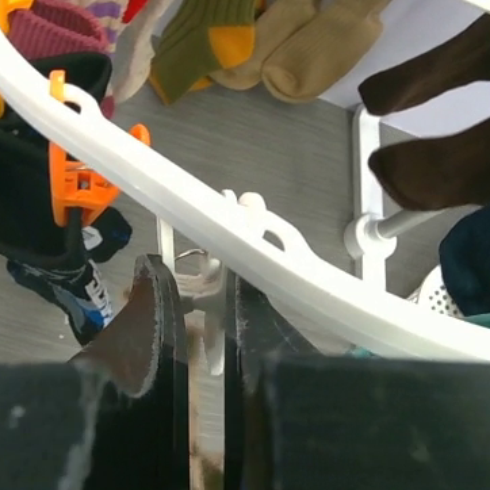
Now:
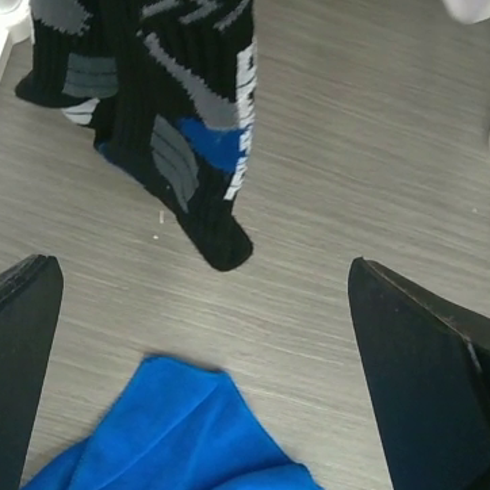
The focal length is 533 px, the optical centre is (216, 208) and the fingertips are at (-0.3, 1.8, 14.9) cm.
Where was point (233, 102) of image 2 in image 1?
[89, 299]
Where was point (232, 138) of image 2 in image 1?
[96, 313]
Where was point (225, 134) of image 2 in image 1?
[91, 311]
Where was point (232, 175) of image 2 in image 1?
[102, 325]
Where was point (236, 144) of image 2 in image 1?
[99, 315]
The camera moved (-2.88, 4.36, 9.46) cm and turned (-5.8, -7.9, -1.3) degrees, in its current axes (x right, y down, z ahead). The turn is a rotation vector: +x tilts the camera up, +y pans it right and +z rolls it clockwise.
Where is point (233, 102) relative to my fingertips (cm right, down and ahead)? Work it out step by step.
In image 1: (89, 299)
Lens distortion: small
With the camera's turn undone = (89, 299) rotated by (5.8, 7.9, 1.3) degrees = (164, 241)
Parallax in y = 241 - 102 = 139 px
Pixels from centre = 241 - 208 = 33 px
Depth = (focal length * move down - pixels from centre * move ahead) / parallax = (533 * 4.36 - 33 * 9.46) / 139 = (2323.88 - 312.18) / 139 = 2011.7 / 139 = 14.5 cm
Right of the camera = (x - centre x) * depth / focal length = (233 - 216) * 14.5 / 533 = 0.5 cm
Down from the camera = (y - centre y) * depth / focal length = (102 - 208) * 14.5 / 533 = -2.9 cm
From the fingertips = (right, down, depth) - fingertips = (0.5, -2.9, 14.5) - (-0.3, 1.8, 14.9) = (0.8, -4.7, -0.4) cm
Between the fingers? no
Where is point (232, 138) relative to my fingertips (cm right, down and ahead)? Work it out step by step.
In image 1: (96, 313)
Lens distortion: small
With the camera's turn undone = (96, 313) rotated by (5.8, 7.9, 1.3) degrees = (171, 254)
Parallax in y = 254 - 138 = 116 px
Pixels from centre = 254 - 208 = 46 px
Depth = (focal length * move down - pixels from centre * move ahead) / parallax = (533 * 4.36 - 46 * 9.46) / 116 = (2323.88 - 435.16) / 116 = 1888.72 / 116 = 16.3 cm
Right of the camera = (x - centre x) * depth / focal length = (232 - 216) * 16.3 / 533 = 0.5 cm
Down from the camera = (y - centre y) * depth / focal length = (138 - 208) * 16.3 / 533 = -2.1 cm
From the fingertips = (right, down, depth) - fingertips = (0.5, -2.1, 16.3) - (-0.3, 1.8, 14.9) = (0.8, -3.9, 1.4) cm
Between the fingers? no
